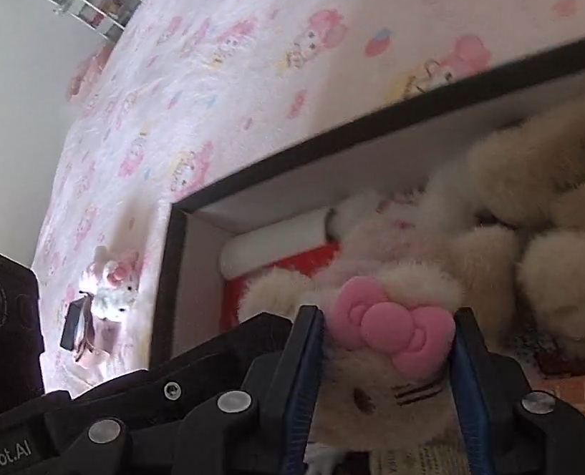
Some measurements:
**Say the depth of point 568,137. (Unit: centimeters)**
13.0

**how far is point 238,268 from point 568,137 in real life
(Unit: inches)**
8.5

